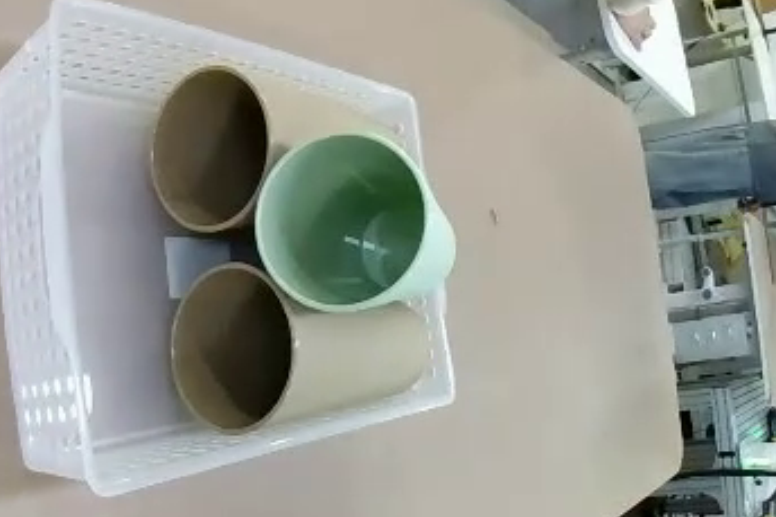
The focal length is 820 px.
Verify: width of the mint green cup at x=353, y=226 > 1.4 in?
Yes.
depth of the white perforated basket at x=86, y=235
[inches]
It's roughly 14.7 in from the lens.
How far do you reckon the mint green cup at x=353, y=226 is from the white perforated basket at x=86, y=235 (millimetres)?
Roughly 140 mm in a straight line.
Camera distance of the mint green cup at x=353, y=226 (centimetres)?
The depth is 41.5 cm.
